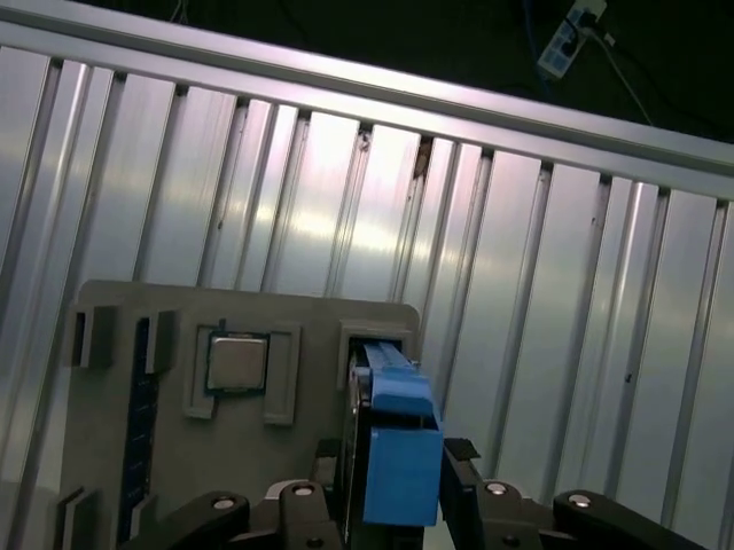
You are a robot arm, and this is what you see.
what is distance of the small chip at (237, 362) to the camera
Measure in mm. 267 millimetres
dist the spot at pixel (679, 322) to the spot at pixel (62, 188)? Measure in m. 0.407 metres
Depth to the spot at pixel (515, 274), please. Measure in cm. 29.3 centimetres
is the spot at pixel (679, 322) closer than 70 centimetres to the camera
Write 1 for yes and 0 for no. 1
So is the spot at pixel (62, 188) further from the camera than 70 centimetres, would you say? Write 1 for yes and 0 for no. 0
